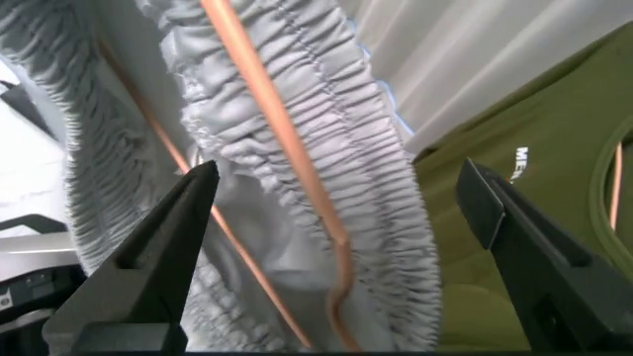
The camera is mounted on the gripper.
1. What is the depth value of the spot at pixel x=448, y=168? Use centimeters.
Around 61.2 cm
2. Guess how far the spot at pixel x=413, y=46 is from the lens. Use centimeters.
Around 131.8 cm
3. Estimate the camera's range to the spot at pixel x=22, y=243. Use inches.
Around 24.8 in
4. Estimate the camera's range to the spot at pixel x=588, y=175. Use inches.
Around 13.1 in
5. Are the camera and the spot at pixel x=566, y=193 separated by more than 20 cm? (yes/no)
Yes
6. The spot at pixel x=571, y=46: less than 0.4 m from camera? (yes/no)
No
